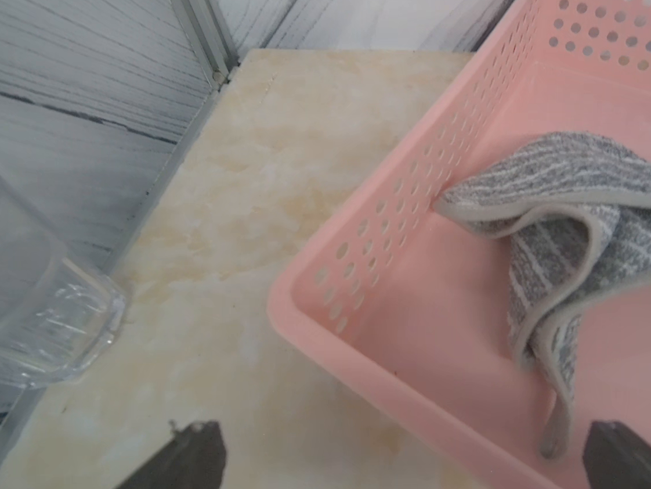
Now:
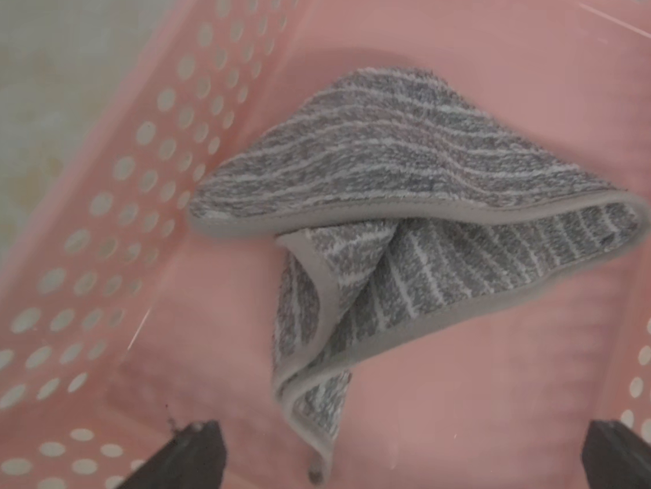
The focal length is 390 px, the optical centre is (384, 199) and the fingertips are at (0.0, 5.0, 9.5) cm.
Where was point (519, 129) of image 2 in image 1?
out of view
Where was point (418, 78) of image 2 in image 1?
[603, 139]
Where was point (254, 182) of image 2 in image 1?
[488, 190]
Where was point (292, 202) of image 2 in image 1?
[528, 196]
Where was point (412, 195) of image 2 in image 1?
[631, 192]
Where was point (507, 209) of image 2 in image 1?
out of view
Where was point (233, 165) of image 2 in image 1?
[469, 182]
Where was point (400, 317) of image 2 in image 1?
[647, 266]
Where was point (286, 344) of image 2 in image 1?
[536, 292]
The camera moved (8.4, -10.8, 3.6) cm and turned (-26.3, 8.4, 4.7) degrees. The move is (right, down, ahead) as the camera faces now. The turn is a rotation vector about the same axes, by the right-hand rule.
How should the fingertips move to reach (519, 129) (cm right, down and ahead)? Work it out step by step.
In image 1: out of view, so can't triangulate
Estimated depth ≈ 22.1 cm
Right of the camera ≈ 7.6 cm
Down from the camera ≈ -3.7 cm
From the fingertips = (right, down, depth) - fingertips = (7.6, -3.7, 22.1) - (0.0, 5.0, 9.5) = (7.6, -8.7, 12.6) cm
Between the fingers? no
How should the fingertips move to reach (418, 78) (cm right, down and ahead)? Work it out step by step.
In image 1: (603, 139)
Lens distortion: small
Corrected for the turn = (603, 139) rotated by (26.3, -8.4, -4.7) degrees = (555, -81)
Shift in y = -81 - 78 = -159 px
Pixels from centre = -81 - 199 = -280 px
Depth = (focal length · move down - pixels from centre · move ahead) / shift = (390 · (-10.8) - (-280) · 3.6) / (-159) = (-4212 - (-1008)) / (-159) = -3204 / (-159) = 20.2 cm
Right of the camera ≈ 1.7 cm
Down from the camera ≈ -5.8 cm
From the fingertips = (right, down, depth) - fingertips = (1.7, -5.8, 20.2) - (0.0, 5.0, 9.5) = (1.7, -10.8, 10.7) cm
Between the fingers? no
